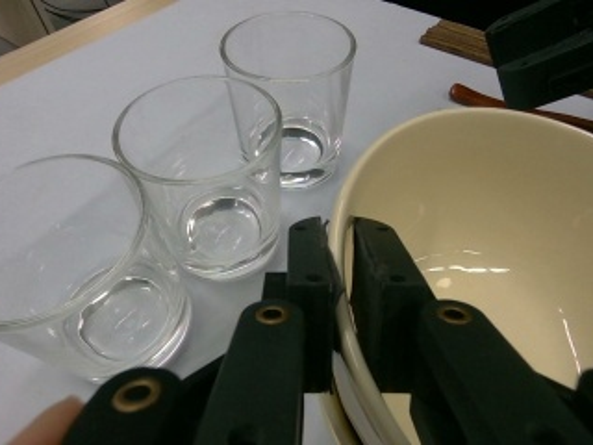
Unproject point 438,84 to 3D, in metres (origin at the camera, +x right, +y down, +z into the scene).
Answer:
(0.120, -0.117, 0.337)

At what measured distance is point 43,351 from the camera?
0.471ft

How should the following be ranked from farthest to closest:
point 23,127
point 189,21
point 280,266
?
point 189,21 → point 23,127 → point 280,266

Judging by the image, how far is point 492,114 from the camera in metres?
0.11

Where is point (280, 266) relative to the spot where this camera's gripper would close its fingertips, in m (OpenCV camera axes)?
(-0.021, 0.017, 0.116)

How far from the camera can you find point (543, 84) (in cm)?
17.9

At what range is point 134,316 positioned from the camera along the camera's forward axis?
17.7cm

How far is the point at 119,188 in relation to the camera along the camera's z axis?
173 millimetres

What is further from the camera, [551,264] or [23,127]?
[23,127]

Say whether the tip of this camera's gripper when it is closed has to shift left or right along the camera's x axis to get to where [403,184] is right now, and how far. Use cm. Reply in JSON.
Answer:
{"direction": "right", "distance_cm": 1.8}

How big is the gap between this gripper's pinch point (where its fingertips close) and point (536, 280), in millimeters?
74

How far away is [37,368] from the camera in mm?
198

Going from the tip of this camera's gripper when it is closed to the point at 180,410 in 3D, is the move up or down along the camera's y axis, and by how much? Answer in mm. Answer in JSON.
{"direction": "down", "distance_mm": 19}

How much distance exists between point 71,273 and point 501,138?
0.625 feet

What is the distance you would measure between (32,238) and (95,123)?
0.557 feet

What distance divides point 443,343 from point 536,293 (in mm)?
95

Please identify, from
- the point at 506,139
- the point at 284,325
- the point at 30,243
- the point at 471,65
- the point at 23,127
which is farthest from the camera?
the point at 471,65

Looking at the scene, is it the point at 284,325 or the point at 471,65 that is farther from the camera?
the point at 471,65

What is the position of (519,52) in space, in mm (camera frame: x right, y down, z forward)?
(121, -92, 214)

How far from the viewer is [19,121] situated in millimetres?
314

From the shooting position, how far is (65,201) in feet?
0.57

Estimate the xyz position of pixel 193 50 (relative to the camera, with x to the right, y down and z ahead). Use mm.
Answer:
(-95, -159, 374)

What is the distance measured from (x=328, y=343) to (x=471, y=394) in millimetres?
30

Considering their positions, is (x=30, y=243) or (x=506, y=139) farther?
(x=30, y=243)

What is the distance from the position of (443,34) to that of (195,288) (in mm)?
330

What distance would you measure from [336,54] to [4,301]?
0.672ft

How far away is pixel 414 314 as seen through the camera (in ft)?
0.24
